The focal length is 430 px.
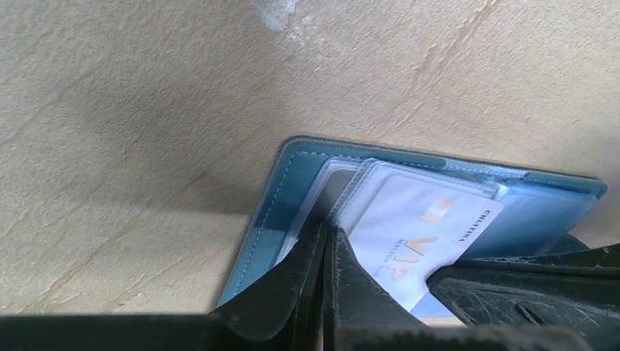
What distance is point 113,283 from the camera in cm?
15.2

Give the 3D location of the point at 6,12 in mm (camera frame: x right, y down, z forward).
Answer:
(-56, -30, 83)

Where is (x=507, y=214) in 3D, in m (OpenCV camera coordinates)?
(0.083, 0.016, 0.172)

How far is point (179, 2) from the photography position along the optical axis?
8.9cm

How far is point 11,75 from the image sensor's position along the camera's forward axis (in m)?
0.092

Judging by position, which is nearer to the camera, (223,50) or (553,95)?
(223,50)

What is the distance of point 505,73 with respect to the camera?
0.124 m

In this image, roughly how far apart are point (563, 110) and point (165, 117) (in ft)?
0.432

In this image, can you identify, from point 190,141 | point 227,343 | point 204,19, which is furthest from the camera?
point 190,141

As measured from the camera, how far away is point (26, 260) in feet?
0.438

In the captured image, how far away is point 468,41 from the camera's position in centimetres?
11.2

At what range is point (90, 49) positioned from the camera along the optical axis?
0.092 metres

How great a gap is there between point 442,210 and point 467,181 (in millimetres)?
14

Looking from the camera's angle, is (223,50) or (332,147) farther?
(332,147)

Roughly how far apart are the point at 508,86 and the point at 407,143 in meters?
0.036

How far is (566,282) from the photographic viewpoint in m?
0.161

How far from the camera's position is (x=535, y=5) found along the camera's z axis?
10.9 centimetres

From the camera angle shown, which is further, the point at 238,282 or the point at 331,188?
the point at 238,282

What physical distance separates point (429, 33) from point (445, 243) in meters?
0.095

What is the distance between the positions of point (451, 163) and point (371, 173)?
3.2 cm

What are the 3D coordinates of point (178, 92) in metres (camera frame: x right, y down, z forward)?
(-0.031, -0.020, 0.104)

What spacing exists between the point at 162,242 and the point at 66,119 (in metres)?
0.054

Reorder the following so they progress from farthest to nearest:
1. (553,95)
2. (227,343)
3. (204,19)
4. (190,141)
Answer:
(553,95), (190,141), (204,19), (227,343)
